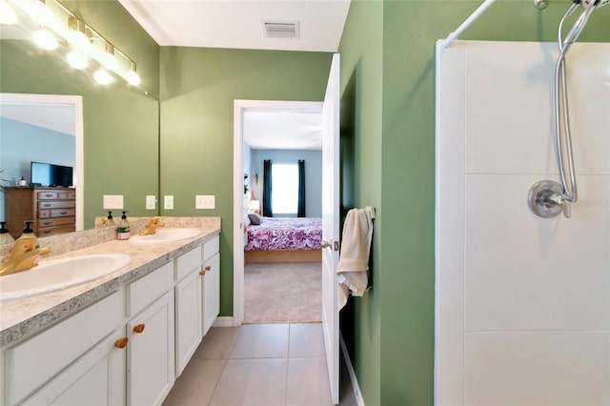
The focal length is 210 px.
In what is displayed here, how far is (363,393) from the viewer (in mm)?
1146

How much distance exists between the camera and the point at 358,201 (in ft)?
4.13

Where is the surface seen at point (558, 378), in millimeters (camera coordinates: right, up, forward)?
(1023, -711, 869)

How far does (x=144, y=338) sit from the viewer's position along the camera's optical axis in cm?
101

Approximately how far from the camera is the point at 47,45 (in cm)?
110

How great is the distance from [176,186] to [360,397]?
82.5 inches

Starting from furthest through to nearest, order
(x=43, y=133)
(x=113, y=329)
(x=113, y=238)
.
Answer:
(x=113, y=238) → (x=43, y=133) → (x=113, y=329)

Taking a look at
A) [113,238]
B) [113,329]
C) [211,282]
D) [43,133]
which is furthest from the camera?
[211,282]

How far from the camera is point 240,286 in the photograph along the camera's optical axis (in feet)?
6.71

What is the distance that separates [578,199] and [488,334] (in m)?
0.65

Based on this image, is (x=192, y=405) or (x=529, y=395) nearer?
(x=529, y=395)

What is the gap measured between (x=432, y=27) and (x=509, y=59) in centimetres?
33

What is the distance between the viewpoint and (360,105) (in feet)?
3.96

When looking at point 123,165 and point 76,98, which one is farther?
point 123,165

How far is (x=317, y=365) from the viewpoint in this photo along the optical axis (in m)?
1.54

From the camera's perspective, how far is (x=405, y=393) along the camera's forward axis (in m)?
0.90

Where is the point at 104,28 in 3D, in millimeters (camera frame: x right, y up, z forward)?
(-1350, 1177, 1446)

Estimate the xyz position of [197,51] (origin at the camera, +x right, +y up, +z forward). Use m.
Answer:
(-0.98, 1.39, 1.97)

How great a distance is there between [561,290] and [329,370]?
1214 mm

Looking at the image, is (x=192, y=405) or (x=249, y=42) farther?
(x=249, y=42)

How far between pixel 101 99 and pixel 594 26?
2.65m

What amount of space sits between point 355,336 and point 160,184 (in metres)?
2.04

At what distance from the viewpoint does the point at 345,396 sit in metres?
1.30
